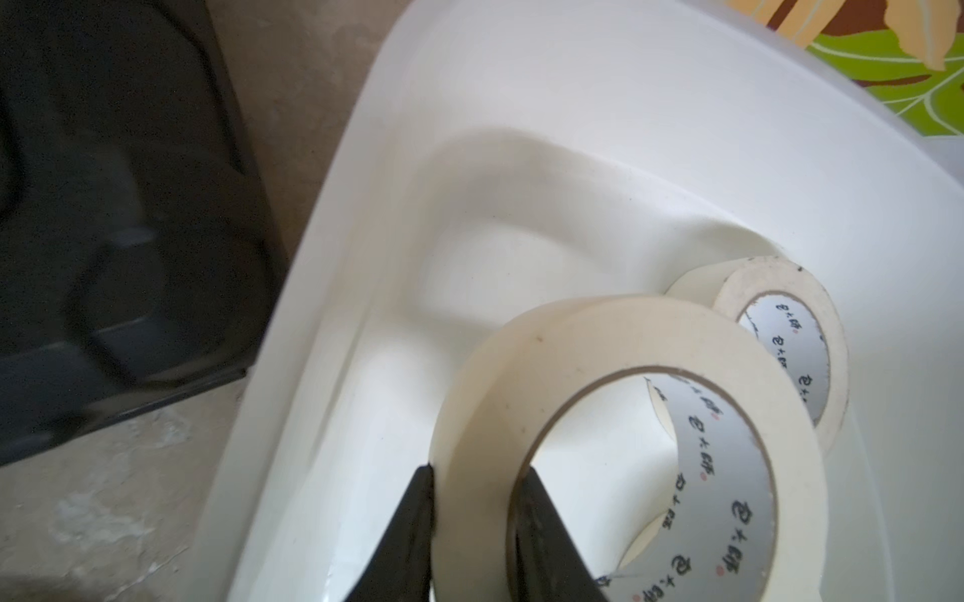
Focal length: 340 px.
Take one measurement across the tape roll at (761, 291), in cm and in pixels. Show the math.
Real size ~ 11.1 cm
Edge pixels: (718, 264), (848, 394)
Size in pixels = sqrt((848 - 718)**2 + (394 - 264)**2) = 184 px
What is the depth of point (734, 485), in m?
0.105
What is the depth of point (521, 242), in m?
0.185
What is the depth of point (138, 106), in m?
0.083
